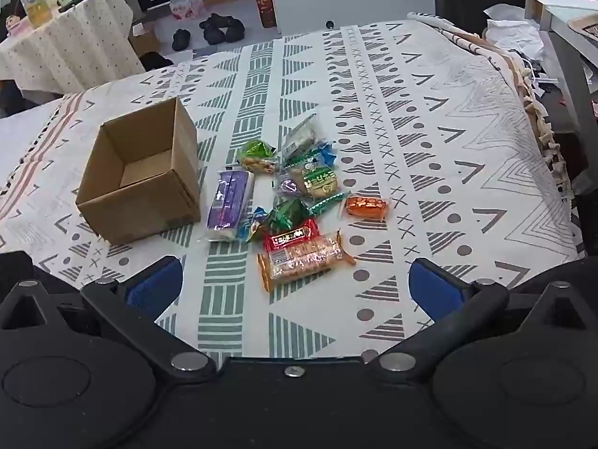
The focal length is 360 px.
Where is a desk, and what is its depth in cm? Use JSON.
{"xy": [555, 6], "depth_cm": 29.9}
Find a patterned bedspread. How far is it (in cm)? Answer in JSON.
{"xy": [403, 108], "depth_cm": 55.6}
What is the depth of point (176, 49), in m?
2.127
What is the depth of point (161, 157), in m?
0.583
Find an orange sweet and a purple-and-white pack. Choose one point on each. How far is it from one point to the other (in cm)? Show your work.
Orange sweet: at (366, 207), depth ~ 41.2 cm
Purple-and-white pack: at (229, 206), depth ~ 44.9 cm
Offset across the image ~ 16.9 cm
Depth offset = 44.9 - 41.2 = 3.7 cm
Straight-line distance = sqrt(offset across the image**2 + depth offset**2) = sqrt(16.9**2 + 3.7**2) = 17.3 cm
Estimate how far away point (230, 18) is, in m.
2.190
